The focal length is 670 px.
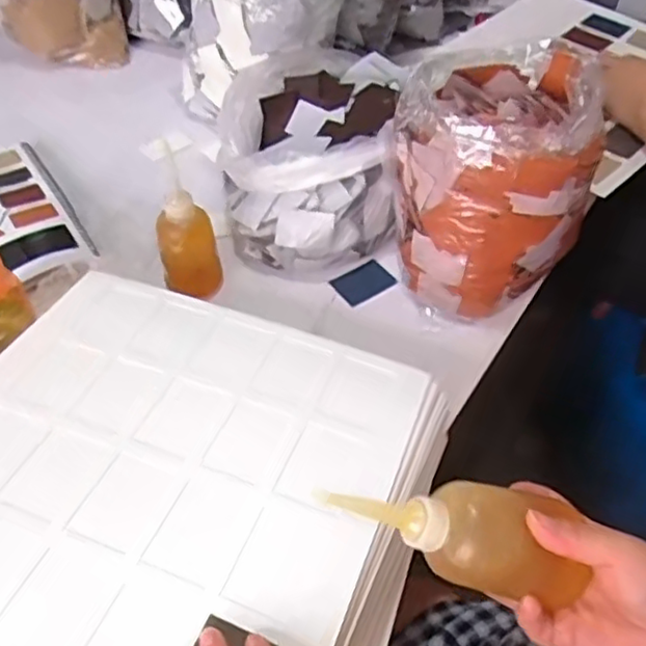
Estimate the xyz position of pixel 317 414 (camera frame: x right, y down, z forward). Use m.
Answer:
(-0.005, 0.074, 0.543)

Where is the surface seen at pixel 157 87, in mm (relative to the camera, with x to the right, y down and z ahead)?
(-271, -385, 1099)

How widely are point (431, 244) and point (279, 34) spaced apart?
342 mm

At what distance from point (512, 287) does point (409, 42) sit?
2.050 ft

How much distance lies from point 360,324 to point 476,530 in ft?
1.243

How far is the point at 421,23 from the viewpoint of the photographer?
114.1cm

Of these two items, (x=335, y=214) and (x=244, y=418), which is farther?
(x=335, y=214)

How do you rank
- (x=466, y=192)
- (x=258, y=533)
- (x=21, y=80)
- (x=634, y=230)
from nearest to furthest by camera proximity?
(x=258, y=533) → (x=466, y=192) → (x=634, y=230) → (x=21, y=80)

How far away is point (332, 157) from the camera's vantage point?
2.378 ft

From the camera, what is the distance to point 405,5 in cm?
110.5

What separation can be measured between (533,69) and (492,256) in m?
0.206

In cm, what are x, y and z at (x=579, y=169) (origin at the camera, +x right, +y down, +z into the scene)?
(23.6, -14.1, 61.8)

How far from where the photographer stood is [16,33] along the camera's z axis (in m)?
1.022

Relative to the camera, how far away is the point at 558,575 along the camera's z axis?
39.0 cm

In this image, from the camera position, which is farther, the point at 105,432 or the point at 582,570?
the point at 105,432

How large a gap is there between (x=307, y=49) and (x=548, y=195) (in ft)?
1.275

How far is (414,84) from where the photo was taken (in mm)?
641

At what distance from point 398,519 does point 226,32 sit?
0.677 m

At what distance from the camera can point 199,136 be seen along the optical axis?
0.962 metres

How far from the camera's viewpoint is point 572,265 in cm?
90.4

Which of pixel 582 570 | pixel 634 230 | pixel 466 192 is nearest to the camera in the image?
pixel 582 570

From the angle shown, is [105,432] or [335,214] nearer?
[105,432]

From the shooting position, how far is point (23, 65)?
1.090 m
